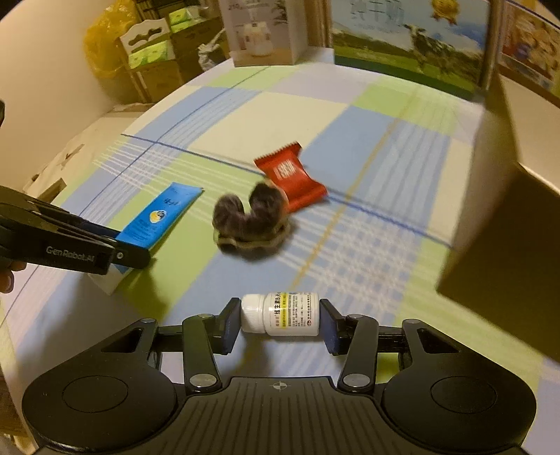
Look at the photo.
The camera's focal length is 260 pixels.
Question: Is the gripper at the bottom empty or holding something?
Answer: It is holding something white between its fingers.

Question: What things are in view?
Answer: Scrunchie, red packet, white cylindrical object, blue and white item, boxy object, black grippers, striped tablecloth

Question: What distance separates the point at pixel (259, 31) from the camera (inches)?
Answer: 14.9 inches.

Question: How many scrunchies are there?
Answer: One

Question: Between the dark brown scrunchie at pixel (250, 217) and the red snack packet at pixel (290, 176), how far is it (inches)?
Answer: 2.4 inches.

